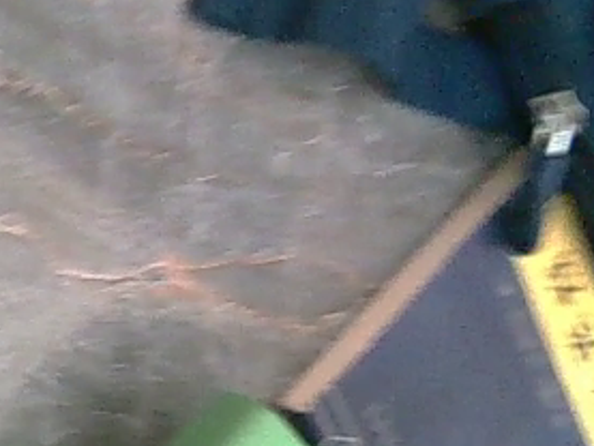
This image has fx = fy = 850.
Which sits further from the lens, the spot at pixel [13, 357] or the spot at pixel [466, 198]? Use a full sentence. From the camera's viewpoint, the farther of the spot at pixel [466, 198] and the spot at pixel [13, 357] is the spot at pixel [466, 198].
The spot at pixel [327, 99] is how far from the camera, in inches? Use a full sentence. The camera is separated from the spot at pixel [327, 99] by 8.4 inches.
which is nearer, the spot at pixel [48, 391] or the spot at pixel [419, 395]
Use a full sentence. Comparing the spot at pixel [48, 391] with the spot at pixel [419, 395], the nearer to the camera is the spot at pixel [48, 391].
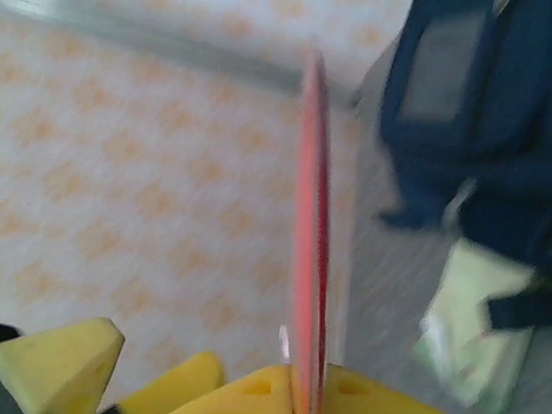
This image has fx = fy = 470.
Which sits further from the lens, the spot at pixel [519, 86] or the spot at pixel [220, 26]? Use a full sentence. From the camera's viewpoint, the farther of the spot at pixel [220, 26] and the spot at pixel [519, 86] is the spot at pixel [220, 26].
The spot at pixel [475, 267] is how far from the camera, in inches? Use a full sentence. The camera is separated from the spot at pixel [475, 267] by 13.8 inches.
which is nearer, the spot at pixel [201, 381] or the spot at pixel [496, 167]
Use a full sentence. Comparing the spot at pixel [201, 381] with the spot at pixel [496, 167], the nearer to the camera is the spot at pixel [201, 381].
